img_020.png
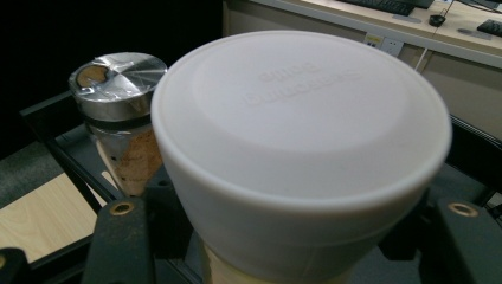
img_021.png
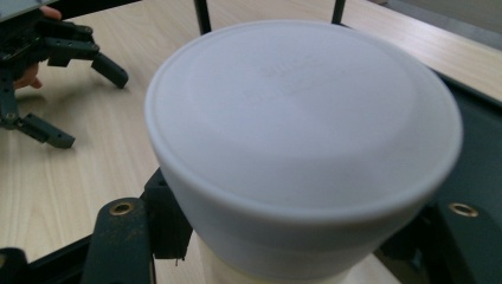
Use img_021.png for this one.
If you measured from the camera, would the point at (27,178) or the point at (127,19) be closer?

The point at (27,178), by the look of it.

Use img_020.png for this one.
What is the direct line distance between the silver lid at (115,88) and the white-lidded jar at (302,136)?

approx 0.4 feet

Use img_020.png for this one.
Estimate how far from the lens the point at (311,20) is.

About 4.7 feet from the camera.

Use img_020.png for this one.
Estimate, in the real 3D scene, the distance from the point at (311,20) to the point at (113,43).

About 3.3 feet, straight-line.

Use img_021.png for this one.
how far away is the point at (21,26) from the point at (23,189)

About 0.4 feet apart.

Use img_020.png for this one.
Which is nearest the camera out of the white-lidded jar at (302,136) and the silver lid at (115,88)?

The white-lidded jar is closer.

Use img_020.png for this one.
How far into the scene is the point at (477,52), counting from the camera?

It's roughly 3.5 feet from the lens.

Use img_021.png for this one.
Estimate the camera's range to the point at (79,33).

Close to 0.8 feet.

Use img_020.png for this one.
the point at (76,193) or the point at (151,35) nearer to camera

The point at (76,193), by the look of it.

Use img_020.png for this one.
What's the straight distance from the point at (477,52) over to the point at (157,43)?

Estimated: 5.0 feet.

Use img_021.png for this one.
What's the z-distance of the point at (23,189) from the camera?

Maybe 0.6 feet.

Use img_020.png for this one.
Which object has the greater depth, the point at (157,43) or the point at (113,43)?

It's the point at (157,43).

